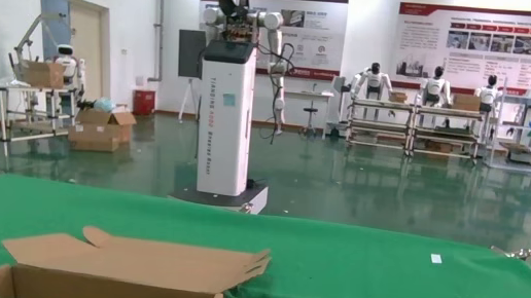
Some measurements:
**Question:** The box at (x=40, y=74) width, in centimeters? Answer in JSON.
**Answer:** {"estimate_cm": 29.9}

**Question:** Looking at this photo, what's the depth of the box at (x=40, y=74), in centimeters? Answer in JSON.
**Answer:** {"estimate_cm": 472.2}

